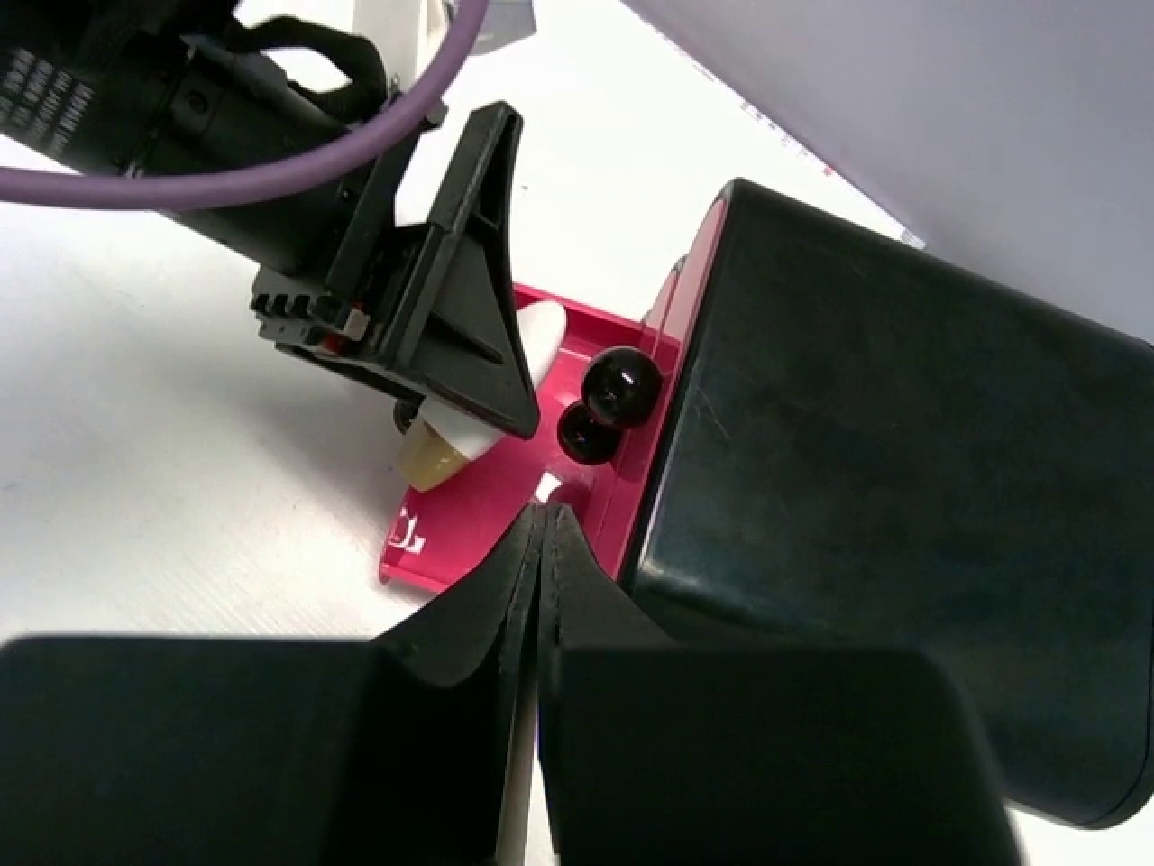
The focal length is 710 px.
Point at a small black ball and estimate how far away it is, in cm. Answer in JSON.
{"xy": [622, 377], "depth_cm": 25.3}
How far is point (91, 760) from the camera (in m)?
0.030
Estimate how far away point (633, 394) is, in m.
0.253
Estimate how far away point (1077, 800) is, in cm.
23.1
